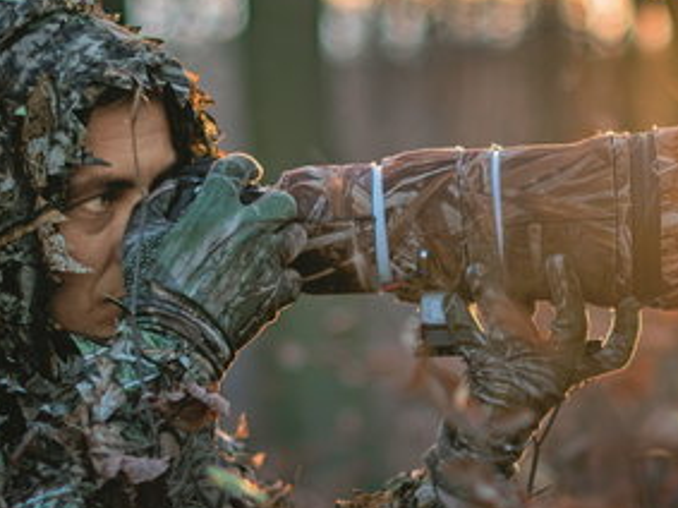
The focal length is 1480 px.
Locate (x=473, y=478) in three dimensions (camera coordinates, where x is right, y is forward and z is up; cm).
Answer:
(17, 185, -28)

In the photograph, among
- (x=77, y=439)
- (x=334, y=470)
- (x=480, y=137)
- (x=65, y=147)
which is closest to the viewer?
(x=77, y=439)

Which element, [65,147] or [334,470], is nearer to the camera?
[65,147]

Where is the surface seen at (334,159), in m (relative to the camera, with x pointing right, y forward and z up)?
(-0.02, 10.53, 0.66)

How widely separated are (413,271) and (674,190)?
53 centimetres

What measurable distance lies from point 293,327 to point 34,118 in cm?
812

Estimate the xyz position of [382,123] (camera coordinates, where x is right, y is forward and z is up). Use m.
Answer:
(2.10, 70.38, 6.09)

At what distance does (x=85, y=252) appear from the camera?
9.28 ft

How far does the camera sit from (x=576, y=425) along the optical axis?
31.3 feet

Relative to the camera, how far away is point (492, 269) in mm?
2874

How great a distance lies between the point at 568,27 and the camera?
23.8m

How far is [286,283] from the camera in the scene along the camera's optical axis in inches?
109

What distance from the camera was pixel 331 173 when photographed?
2.99m

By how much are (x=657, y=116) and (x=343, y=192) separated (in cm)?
1261

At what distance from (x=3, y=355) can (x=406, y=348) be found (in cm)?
80

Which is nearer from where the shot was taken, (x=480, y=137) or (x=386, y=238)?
(x=386, y=238)

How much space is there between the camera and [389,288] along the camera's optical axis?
9.39ft

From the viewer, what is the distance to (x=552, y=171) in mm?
2869

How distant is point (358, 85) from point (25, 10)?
74279 mm

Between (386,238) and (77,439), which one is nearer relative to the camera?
(77,439)

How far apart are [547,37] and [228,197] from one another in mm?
22049

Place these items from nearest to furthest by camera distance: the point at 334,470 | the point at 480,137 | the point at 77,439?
1. the point at 77,439
2. the point at 334,470
3. the point at 480,137

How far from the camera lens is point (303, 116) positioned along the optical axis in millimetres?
9943
